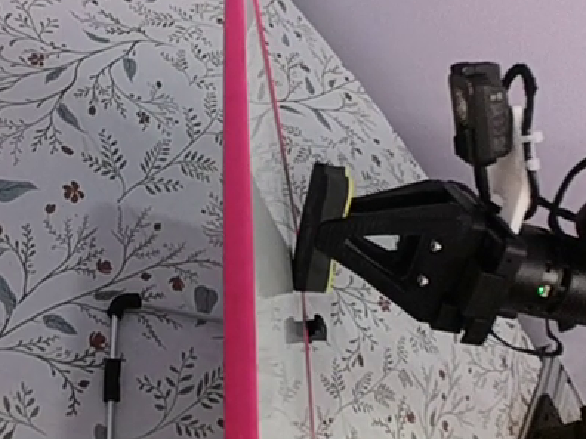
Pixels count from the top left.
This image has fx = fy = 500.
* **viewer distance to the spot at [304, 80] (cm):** 61.6
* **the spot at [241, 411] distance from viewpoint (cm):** 8.6
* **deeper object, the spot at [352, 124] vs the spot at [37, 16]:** spot at [352, 124]
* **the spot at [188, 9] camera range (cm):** 54.2
